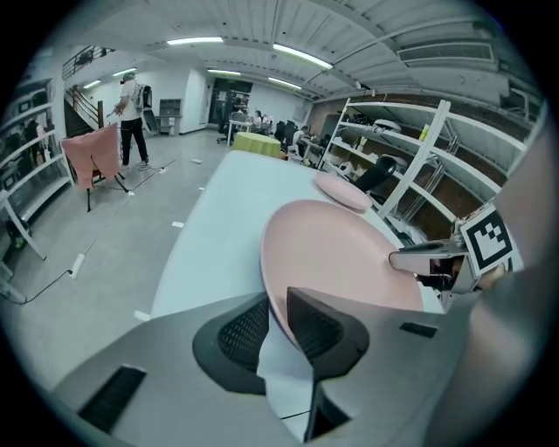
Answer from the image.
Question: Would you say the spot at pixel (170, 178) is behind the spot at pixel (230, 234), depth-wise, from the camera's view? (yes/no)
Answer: Yes.

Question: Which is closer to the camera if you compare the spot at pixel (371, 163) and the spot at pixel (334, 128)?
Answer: The spot at pixel (371, 163).

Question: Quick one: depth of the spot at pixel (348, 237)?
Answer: 24 cm.

